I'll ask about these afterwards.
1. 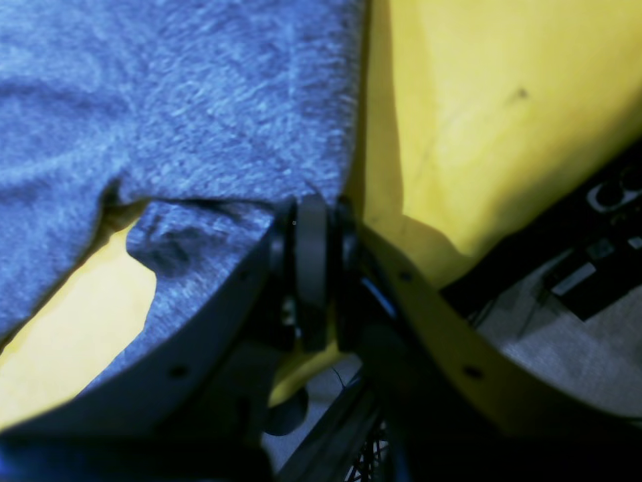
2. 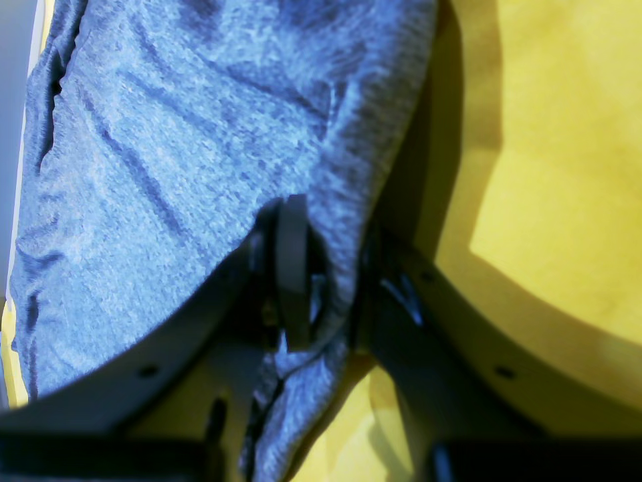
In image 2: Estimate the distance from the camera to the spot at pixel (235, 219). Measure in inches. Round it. 6 in
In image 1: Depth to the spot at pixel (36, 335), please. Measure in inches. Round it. 9 in
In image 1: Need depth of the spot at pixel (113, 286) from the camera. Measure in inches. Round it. 8 in
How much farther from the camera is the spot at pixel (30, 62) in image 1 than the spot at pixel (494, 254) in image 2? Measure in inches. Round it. 5 in
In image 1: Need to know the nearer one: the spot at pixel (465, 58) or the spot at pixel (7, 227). the spot at pixel (465, 58)
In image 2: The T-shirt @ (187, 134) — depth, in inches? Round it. 7 in
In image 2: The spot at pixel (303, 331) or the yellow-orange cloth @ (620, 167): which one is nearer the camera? the yellow-orange cloth @ (620, 167)
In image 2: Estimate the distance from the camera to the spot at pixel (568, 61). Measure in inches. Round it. 3 in
